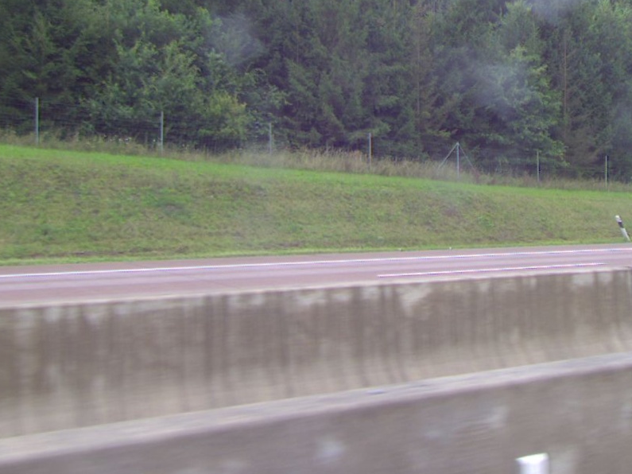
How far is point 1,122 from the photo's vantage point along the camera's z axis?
3334cm

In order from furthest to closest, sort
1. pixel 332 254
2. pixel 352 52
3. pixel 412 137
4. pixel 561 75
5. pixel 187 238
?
pixel 561 75, pixel 412 137, pixel 352 52, pixel 187 238, pixel 332 254

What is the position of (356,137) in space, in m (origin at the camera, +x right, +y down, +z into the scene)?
(2.22, -5.17, 42.06)

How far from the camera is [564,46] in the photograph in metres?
50.1

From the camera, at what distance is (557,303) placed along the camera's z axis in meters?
5.78

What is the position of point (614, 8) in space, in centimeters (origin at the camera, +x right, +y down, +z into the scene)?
(1989, -1458, 5053)

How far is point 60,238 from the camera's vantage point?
23.4 meters

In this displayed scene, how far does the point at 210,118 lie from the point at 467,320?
31.8m

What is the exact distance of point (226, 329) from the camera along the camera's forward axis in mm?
4484

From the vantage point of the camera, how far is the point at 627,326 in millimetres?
6101

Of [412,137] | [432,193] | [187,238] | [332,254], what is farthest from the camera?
[412,137]

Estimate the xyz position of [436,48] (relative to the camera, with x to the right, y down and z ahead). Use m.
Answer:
(7.02, -10.52, 44.48)

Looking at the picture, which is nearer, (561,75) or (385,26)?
(385,26)

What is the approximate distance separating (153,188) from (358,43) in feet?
59.0

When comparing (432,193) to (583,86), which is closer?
(432,193)

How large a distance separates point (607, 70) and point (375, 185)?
2470 centimetres

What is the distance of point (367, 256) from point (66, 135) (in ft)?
69.1

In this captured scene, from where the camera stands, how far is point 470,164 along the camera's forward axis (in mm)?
39674

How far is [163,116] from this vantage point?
35813mm

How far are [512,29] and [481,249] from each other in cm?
3486

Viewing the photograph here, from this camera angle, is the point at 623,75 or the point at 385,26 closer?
the point at 385,26

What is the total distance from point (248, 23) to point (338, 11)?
523 centimetres

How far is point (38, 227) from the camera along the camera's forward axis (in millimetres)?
23592
